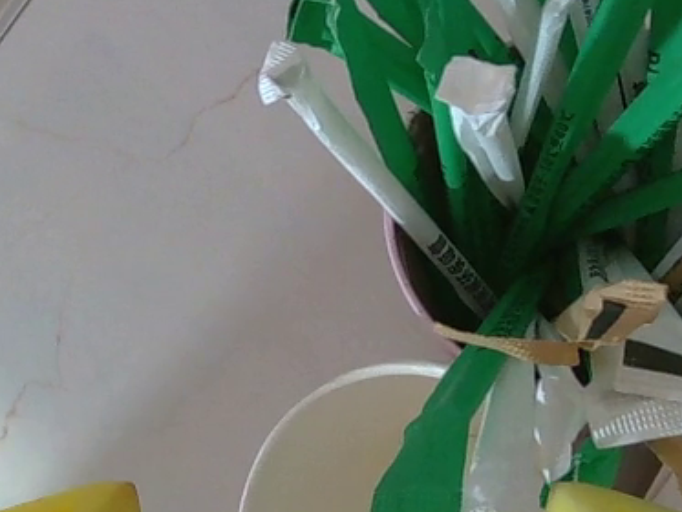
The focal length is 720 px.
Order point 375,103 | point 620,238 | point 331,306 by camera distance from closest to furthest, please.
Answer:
point 375,103, point 620,238, point 331,306

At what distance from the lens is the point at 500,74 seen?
4.94 inches

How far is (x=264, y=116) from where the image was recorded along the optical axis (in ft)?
1.344

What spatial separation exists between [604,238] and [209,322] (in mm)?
229

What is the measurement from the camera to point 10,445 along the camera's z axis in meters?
0.405

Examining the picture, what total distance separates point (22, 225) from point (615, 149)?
0.373 metres

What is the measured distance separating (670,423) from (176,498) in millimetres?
299

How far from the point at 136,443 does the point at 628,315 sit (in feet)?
1.020

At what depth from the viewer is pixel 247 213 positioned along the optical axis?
396 mm

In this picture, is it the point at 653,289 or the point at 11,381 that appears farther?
the point at 11,381

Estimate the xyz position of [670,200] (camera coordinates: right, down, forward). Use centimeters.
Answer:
(8.9, -1.5, 19.4)

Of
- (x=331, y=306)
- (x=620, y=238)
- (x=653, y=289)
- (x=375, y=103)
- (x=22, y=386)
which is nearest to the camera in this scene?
(x=653, y=289)

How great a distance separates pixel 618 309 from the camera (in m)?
0.130

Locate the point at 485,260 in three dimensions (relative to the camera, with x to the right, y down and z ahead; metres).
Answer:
(0.044, 0.001, 0.220)

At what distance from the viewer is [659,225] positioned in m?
0.204

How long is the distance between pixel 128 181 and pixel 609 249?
11.93 inches

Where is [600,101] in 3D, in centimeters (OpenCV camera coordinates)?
(6.5, -3.9, 18.1)

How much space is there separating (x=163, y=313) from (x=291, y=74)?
0.878 feet

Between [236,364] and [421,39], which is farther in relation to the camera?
[236,364]

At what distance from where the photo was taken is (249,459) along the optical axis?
0.357 meters

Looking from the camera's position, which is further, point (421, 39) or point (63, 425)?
point (63, 425)

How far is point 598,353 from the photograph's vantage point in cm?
12.5

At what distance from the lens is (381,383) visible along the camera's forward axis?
18.5 cm
